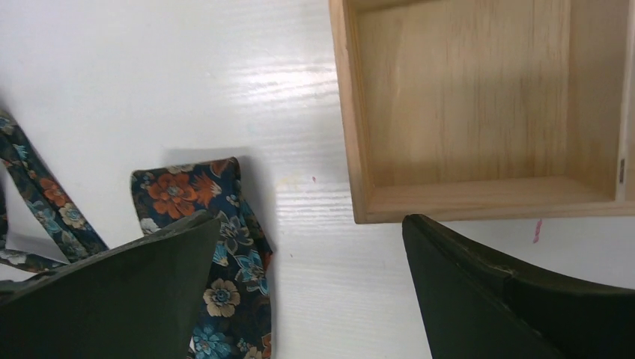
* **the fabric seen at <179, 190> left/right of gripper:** left
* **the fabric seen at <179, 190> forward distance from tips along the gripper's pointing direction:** 1.7in
